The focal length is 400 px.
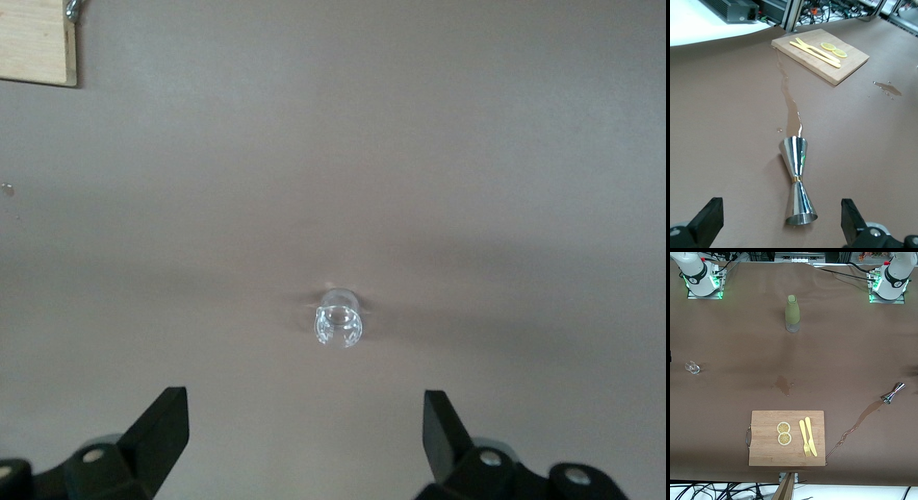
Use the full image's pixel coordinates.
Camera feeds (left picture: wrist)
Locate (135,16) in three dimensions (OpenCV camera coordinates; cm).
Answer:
(-19.9, -23.4, 39.8)

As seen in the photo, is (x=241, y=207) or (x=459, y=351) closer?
(x=241, y=207)

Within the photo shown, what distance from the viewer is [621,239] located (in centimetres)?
43.0

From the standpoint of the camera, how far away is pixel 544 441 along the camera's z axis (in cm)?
49.4

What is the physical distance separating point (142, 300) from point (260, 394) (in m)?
0.181

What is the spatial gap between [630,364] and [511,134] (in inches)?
11.97

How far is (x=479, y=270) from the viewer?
0.445 meters

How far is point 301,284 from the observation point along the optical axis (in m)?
0.458

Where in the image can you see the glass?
(339, 323)

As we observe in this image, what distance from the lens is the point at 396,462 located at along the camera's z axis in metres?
0.510

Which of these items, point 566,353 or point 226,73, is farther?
point 566,353

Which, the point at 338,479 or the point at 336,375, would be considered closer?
the point at 336,375

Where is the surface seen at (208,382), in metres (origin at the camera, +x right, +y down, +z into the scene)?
(-0.156, 0.162, 0.495)

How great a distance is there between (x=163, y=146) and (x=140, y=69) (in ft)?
0.256

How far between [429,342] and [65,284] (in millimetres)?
435

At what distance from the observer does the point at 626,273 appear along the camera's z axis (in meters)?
0.439

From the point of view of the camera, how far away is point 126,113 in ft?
1.382

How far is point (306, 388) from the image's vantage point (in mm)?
490
